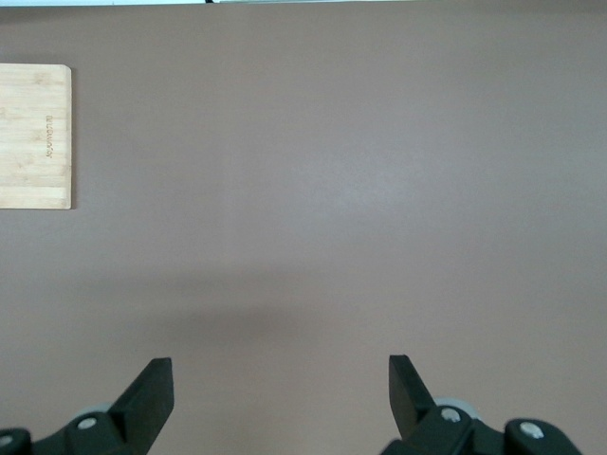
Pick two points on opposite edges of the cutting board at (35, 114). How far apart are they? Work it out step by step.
Actual size ≈ 23.8 cm
Endpoints: (35, 64), (35, 208)
Size in the image = 208 - 64 = 144 px
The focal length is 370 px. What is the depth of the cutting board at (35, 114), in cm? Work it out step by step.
Distance from the camera = focal length * actual size / size in the image = 370 * 23.8 / 144 = 61.2 cm
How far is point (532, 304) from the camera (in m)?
0.63
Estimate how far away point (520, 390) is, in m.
0.63
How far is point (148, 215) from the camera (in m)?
0.62
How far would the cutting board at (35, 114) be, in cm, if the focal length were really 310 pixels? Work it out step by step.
Distance from the camera = focal length * actual size / size in the image = 310 * 23.8 / 144 = 51.2 cm
